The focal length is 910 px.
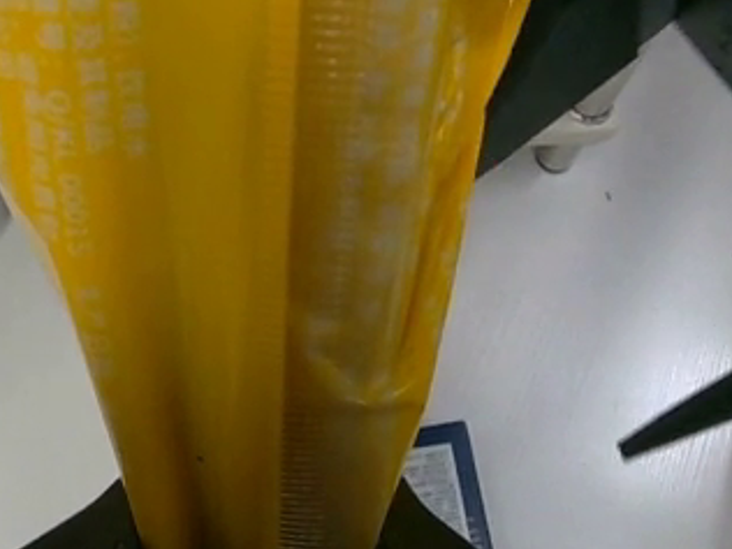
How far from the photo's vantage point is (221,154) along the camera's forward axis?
0.227 ft

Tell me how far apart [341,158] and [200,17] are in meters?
0.015

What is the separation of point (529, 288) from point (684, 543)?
0.183m

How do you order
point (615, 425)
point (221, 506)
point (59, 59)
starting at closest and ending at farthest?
1. point (59, 59)
2. point (221, 506)
3. point (615, 425)

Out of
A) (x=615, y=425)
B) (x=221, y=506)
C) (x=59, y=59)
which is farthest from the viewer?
(x=615, y=425)

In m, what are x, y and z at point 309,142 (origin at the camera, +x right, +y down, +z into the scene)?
(-0.004, -0.010, 0.069)

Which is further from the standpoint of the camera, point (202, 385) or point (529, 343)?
point (529, 343)

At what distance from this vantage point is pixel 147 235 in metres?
0.073

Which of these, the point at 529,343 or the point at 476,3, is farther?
the point at 529,343

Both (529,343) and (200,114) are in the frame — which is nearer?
(200,114)

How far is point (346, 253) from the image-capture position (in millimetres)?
74

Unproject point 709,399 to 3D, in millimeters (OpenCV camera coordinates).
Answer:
(80, 29, 216)

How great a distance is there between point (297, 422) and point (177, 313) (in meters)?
0.015

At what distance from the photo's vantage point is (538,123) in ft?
0.875

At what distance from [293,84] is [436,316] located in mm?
27

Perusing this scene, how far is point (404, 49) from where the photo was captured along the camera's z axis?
0.220ft

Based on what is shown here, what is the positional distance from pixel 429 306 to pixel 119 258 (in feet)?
0.091

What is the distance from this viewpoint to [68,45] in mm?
65

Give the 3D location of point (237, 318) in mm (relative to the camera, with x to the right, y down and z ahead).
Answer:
(-11, 4, 75)

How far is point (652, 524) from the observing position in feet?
1.813

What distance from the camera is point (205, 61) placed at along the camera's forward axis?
6.6cm

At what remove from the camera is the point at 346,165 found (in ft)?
0.231
